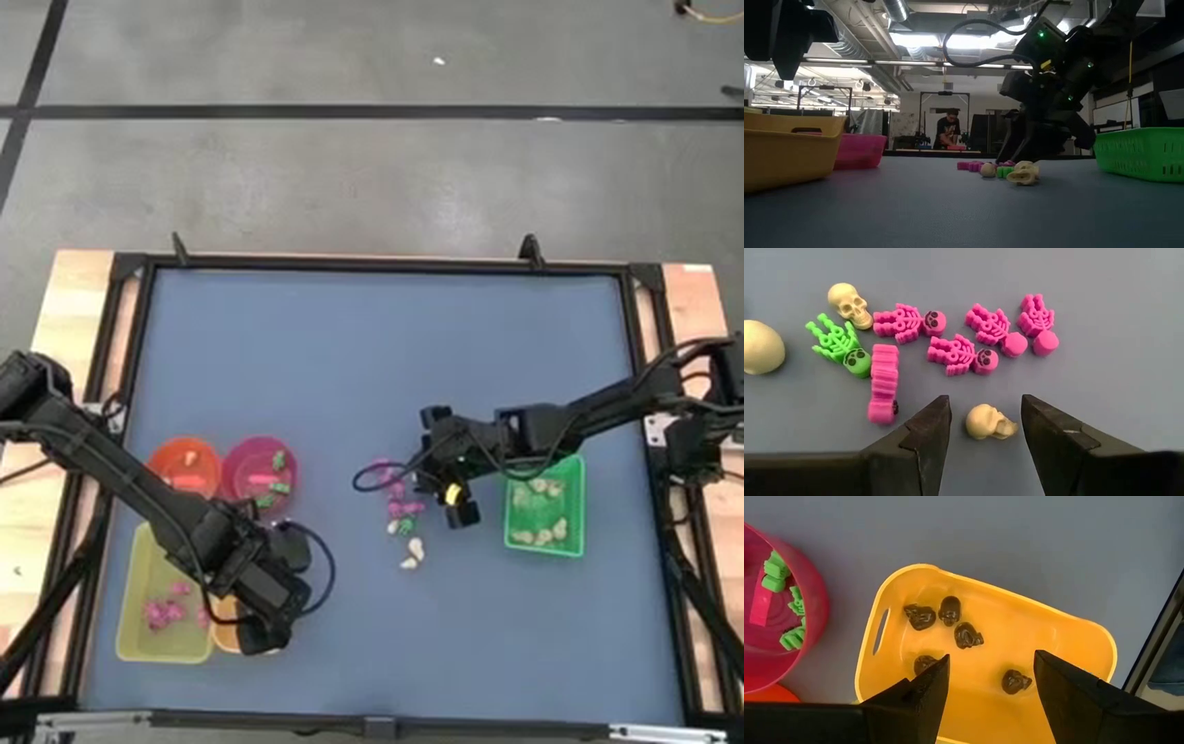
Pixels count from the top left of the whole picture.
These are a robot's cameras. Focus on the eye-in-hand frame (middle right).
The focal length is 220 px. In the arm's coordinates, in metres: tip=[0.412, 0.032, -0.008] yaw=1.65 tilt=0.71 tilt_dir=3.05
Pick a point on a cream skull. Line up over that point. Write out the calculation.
Cream skull: at (989, 422)
Spot straight below the gripper: (984, 409)
Error right in the picture ≈ -0.001 m
Error up in the picture ≈ -0.008 m
Picture right, in the arm's axes = (cos(yaw), sin(yaw)) = (cos(1.65), sin(1.65)) = (-0.079, 0.997)
Picture up, in the arm's axes = (-sin(yaw), cos(yaw)) = (-0.997, -0.079)
Move = error right × picture right + error up × picture up = -0.001 × (-0.079, 0.997) + (-0.008) × (-0.997, -0.079) = (0.008, 0.000) m
Target = tip + move = (0.412, 0.032) + (0.008, 0.000) = (0.420, 0.032) m
Distance to move = √(0.008² + 0.000²) = 0.008 m
Already lined up (within 0.02 m)? 0.008 < 0.02, so yes
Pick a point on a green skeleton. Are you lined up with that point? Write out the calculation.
Green skeleton: at (840, 344)
Spot straight below the gripper: (984, 409)
Error right in the picture ≈ -0.066 m
Error up in the picture ≈ 0.023 m
Picture right, in the arm's axes = (cos(yaw), sin(yaw)) = (cos(1.65), sin(1.65)) = (-0.079, 0.997)
Picture up, in the arm's axes = (-sin(yaw), cos(yaw)) = (-0.997, -0.079)
Move = error right × picture right + error up × picture up = -0.066 × (-0.079, 0.997) + 0.023 × (-0.997, -0.079) = (-0.018, -0.068) m
Target = tip + move = (0.412, 0.032) + (-0.018, -0.068) = (0.394, -0.036) m
Distance to move = √((-0.018)² + (-0.068)²) = 0.070 m
Lined up (within 0.02 m)? 0.070 ≥ 0.02, so no
